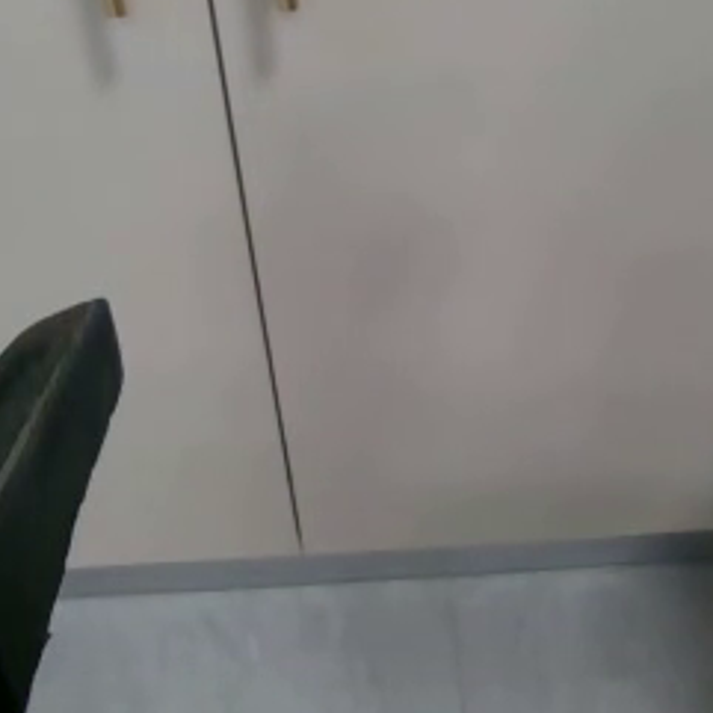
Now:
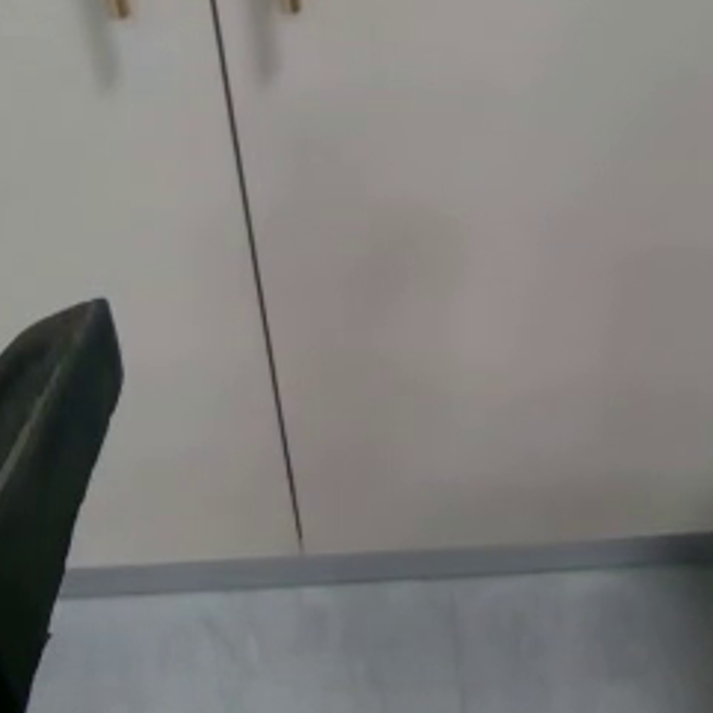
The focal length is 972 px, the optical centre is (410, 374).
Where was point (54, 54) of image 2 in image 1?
[51, 54]
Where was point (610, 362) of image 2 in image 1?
[610, 361]
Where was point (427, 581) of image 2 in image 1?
[427, 580]
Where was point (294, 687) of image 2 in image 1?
[294, 687]
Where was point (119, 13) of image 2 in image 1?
[116, 12]
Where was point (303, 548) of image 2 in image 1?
[302, 548]
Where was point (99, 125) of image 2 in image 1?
[96, 125]
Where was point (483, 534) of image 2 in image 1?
[483, 533]
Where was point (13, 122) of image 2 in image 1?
[10, 123]
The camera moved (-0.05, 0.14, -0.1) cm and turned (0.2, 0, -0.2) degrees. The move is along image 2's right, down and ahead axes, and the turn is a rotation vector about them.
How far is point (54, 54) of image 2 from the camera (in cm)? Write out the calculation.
In image 1: (51, 54)
Lens distortion: small
With the camera's turn undone = (51, 54) rotated by (-0.2, 0, 0.2) degrees = (53, 57)
Parallax in y = 57 - 54 = 3 px, too small to triangulate
Estimated depth ≈ 49.0 cm
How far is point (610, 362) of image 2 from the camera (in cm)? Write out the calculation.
In image 1: (610, 361)
Lens distortion: small
With the camera's turn undone = (610, 361) rotated by (-0.2, 0, 0.2) degrees = (610, 365)
Parallax in y = 365 - 362 = 3 px, too small to triangulate
Estimated depth ≈ 66.4 cm
